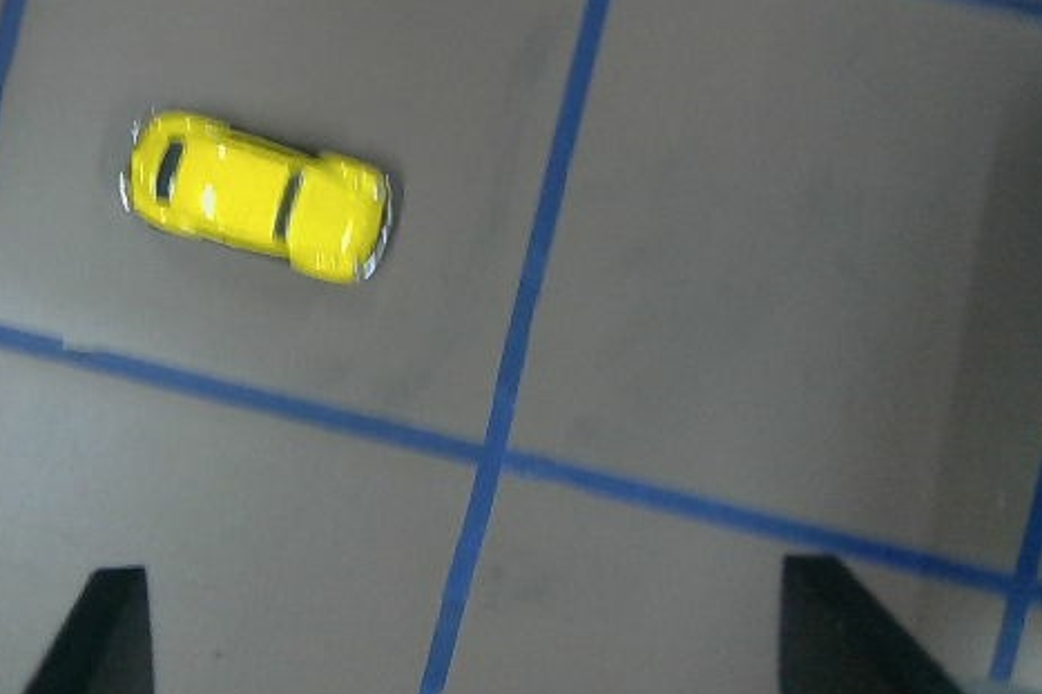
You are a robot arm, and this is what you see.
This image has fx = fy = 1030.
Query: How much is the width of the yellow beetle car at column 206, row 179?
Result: 4.5 centimeters
